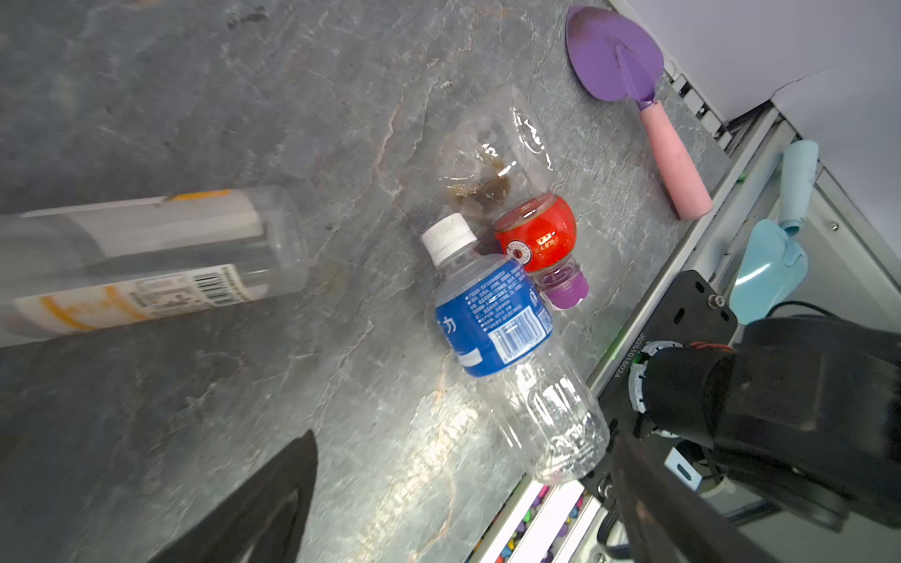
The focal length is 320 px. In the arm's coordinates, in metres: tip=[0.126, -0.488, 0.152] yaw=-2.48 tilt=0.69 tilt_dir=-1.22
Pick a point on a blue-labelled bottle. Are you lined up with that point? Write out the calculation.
Blue-labelled bottle: at (497, 317)
Spot straight below the gripper: (407, 392)
Gap right in the image ≈ 0.041 m
Gap up in the image ≈ 0.044 m
Image right, in the arm's axes = (cos(yaw), sin(yaw)) = (cos(-2.48), sin(-2.48)) = (-0.789, -0.614)
Image up, in the arm's axes = (-sin(yaw), cos(yaw)) = (0.614, -0.789)
Move = gap right × image right + gap up × image up = 0.041 × (-0.789, -0.614) + 0.044 × (0.614, -0.789) = (-0.005, -0.060) m
Goal = tip + move = (0.126, -0.488) + (-0.005, -0.060) = (0.121, -0.548) m
Distance to move = √((-0.005)² + (-0.060)²) = 0.060 m
Lined up (within 0.02 m)? 0.060 ≥ 0.02, so no
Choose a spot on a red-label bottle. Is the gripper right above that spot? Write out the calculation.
Red-label bottle: at (537, 239)
Spot straight below the gripper: (407, 392)
Gap right in the image ≈ 0.073 m
Gap up in the image ≈ 0.091 m
Image right, in the arm's axes = (cos(yaw), sin(yaw)) = (cos(-2.48), sin(-2.48)) = (-0.789, -0.614)
Image up, in the arm's axes = (-sin(yaw), cos(yaw)) = (0.614, -0.789)
Move = gap right × image right + gap up × image up = 0.073 × (-0.789, -0.614) + 0.091 × (0.614, -0.789) = (-0.002, -0.117) m
Goal = tip + move = (0.126, -0.488) + (-0.002, -0.117) = (0.124, -0.605) m
Distance to move = √((-0.002)² + (-0.117)²) = 0.117 m
Lined up (within 0.02 m)? 0.117 ≥ 0.02, so no
